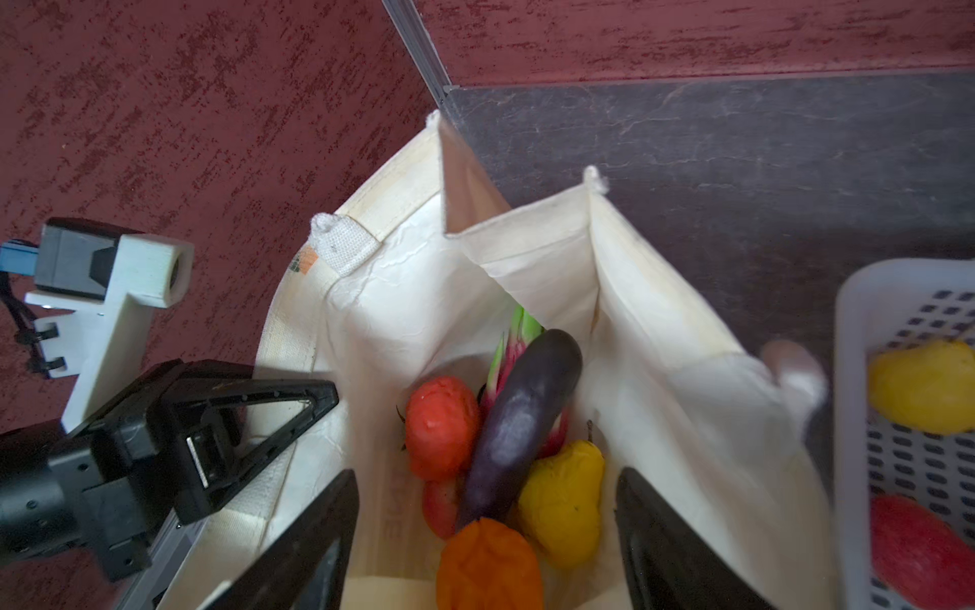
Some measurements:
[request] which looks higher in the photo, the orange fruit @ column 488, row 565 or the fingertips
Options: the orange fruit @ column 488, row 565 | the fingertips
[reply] the fingertips
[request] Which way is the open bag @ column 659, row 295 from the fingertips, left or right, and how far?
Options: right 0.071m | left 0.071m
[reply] right 0.071m
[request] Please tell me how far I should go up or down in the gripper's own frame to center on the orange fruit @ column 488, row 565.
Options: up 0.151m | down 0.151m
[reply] down 0.151m
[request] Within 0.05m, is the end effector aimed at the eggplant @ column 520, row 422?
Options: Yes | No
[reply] No
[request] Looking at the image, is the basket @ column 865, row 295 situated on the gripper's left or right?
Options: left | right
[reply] right
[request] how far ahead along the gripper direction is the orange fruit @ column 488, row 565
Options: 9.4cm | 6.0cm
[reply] 6.0cm
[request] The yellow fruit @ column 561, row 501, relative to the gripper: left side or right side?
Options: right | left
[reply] right
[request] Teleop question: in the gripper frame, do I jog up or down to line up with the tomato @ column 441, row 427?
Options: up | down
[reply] down
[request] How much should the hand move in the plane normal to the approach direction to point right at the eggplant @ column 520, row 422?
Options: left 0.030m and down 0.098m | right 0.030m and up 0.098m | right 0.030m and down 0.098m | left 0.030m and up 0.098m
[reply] right 0.030m and down 0.098m
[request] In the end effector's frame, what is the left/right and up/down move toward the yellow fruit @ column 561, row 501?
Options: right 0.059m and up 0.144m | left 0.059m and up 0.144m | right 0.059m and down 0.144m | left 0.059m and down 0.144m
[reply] right 0.059m and down 0.144m
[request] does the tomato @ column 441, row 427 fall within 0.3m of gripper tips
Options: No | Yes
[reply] Yes
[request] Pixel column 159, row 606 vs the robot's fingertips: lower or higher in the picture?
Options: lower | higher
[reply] lower
